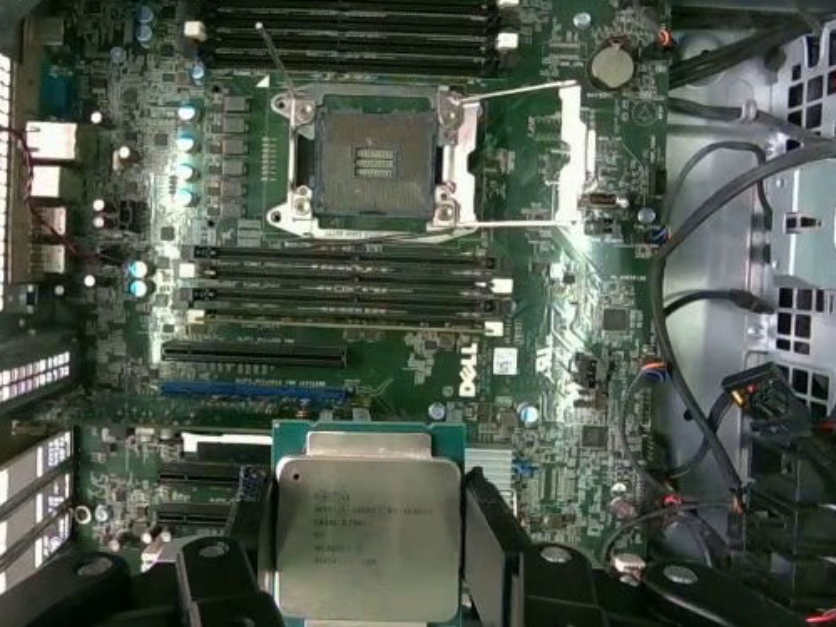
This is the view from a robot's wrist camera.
Suppose the lens is sharp at the distance of the cpu. Is the motherboard socket blurry from being in front of the focus or behind the focus? Format: JSON
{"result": "behind the focus"}
Under the rule 'ignore the cpu unless it is the farther of it and the motherboard socket from the lens', is the cpu ignored? Format: JSON
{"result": "yes"}
Which is safer from a crop that removes the bottom part of the photo, the motherboard socket or the cpu? Format: JSON
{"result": "the motherboard socket"}
